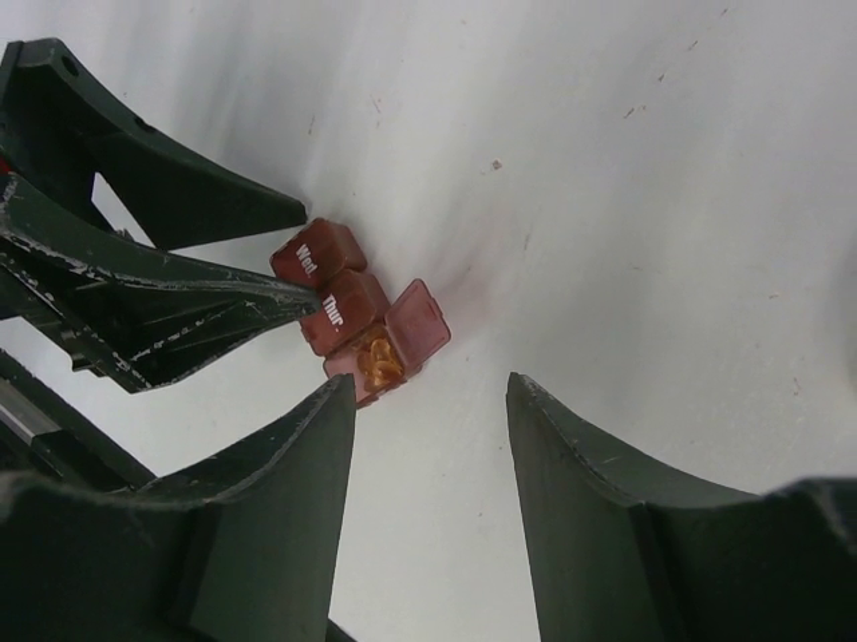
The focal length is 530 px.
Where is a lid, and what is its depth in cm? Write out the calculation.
Pixel: (418, 328)
Edges: (402, 294), (430, 357)
Span in pixels = sqrt((430 - 402)**2 + (357 - 294)**2) = 69 px
Actual span ~ 2.8 cm
Distance = focal length * actual span / span in pixels = 530 * 2.8 / 69 = 21.5 cm
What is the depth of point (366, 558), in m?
0.267
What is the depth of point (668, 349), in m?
0.201
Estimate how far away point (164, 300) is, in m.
0.206
